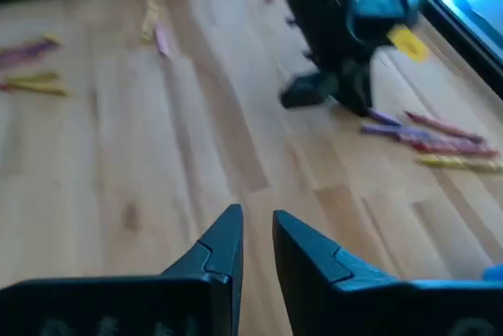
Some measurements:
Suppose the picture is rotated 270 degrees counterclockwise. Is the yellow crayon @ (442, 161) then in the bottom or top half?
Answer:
bottom
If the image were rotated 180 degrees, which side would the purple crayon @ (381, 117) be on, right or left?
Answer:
left
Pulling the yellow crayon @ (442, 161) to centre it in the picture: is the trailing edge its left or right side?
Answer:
right
